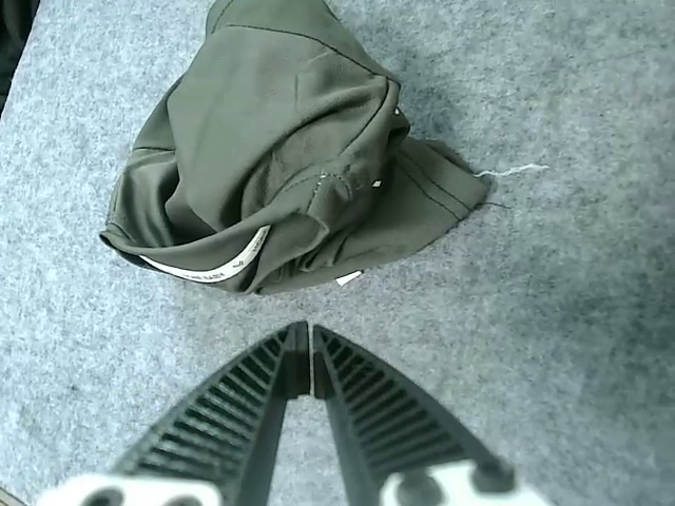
Input: between the crumpled dark olive shirt @ column 274, row 159 and pixel column 415, row 378 which is further from camera
Output: Pixel column 415, row 378
Input: between pixel column 587, row 362 and pixel column 280, row 308 which is further from camera
Output: Pixel column 280, row 308
Input: What's the camera's distance to pixel column 502, row 334? (in metres) Round it.
Output: Approx. 0.21 m
Input: Say the depth of pixel column 523, row 158. (in metres) Round it.
Output: Approx. 0.22 m
Input: What's the camera depth reading for pixel column 577, row 30? (in metres) Round it.
Output: Approx. 0.22 m
